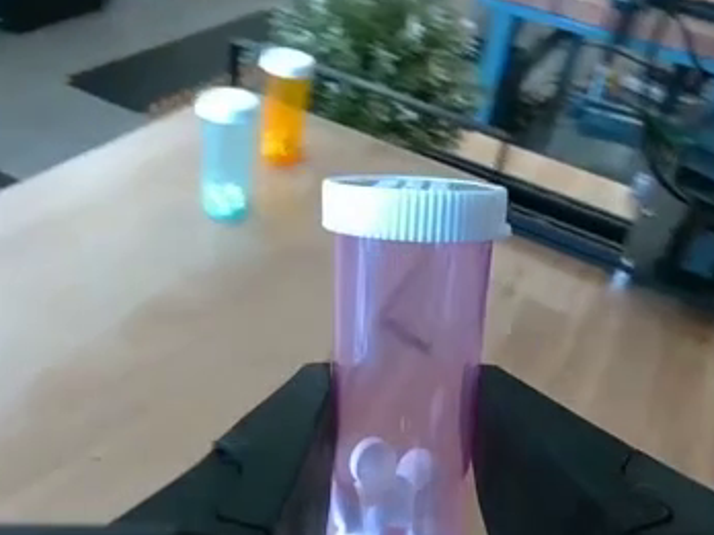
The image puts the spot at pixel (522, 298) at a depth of 58.6 cm.
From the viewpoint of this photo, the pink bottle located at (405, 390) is 9.7 cm away.
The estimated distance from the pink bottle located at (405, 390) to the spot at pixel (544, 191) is 64.7 cm.
